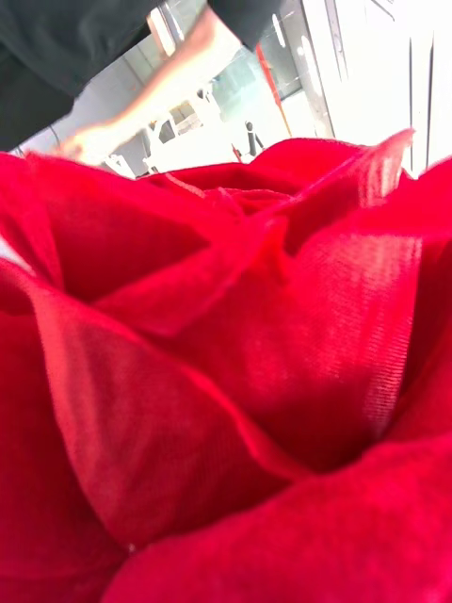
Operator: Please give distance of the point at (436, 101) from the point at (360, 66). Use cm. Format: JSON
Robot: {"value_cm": 160.1}
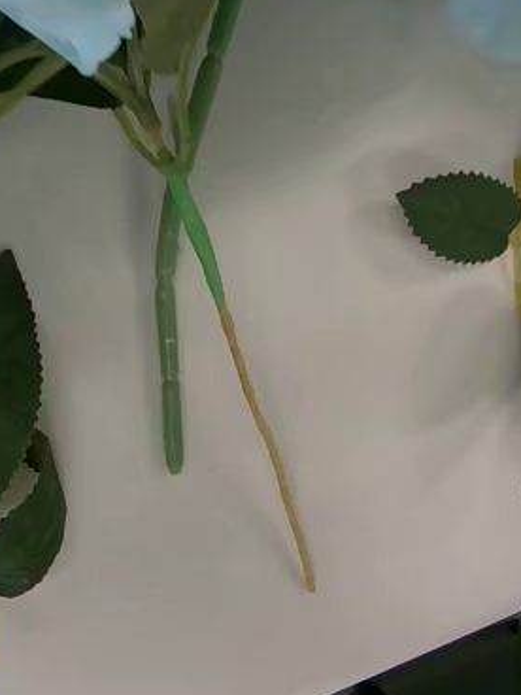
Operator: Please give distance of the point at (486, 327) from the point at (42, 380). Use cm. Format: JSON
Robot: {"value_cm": 15.1}
